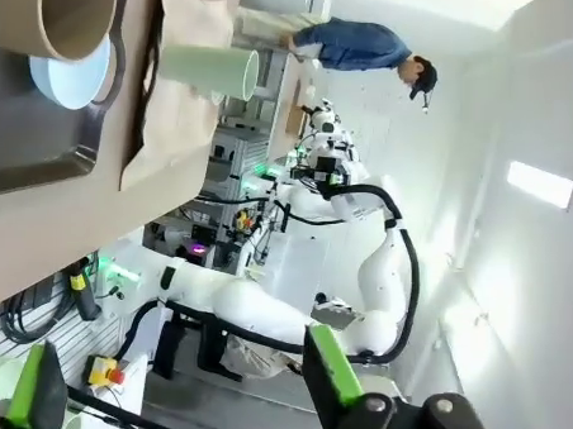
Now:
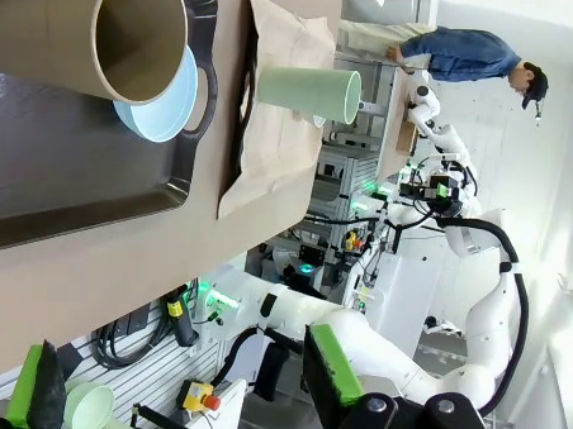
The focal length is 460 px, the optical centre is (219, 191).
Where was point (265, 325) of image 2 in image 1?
[166, 298]
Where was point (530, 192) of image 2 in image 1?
[418, 176]
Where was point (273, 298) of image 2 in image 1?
[171, 270]
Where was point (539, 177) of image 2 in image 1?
[427, 162]
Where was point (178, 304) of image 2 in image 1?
[80, 277]
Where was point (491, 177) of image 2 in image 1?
[377, 162]
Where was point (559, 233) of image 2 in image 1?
[447, 216]
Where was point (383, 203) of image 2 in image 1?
[272, 183]
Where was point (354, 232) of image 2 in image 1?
[244, 211]
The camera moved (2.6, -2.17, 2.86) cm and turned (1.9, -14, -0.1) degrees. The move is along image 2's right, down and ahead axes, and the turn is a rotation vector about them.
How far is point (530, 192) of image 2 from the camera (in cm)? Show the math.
Same point in image 1: (418, 176)
Lens distortion: too large to triangulate
Estimated depth ≈ 395.4 cm
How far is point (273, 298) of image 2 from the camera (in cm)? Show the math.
Same point in image 1: (171, 270)
Lens distortion: small
Corrected for the turn = (171, 270) rotated by (-1.9, 14, 0.1) degrees = (284, 286)
Disparity in y = 286 − 298 = -12 px
Pixels from centre = 286 − 191 = 95 px
Depth = (focal length × move down − pixels from centre × move ahead) / disparity = (460 × (-2.17) − 95 × 2.86) / (-12) = (-998.2 − 271.7) / (-12) = -1269.9 / (-12) = 105.8 cm
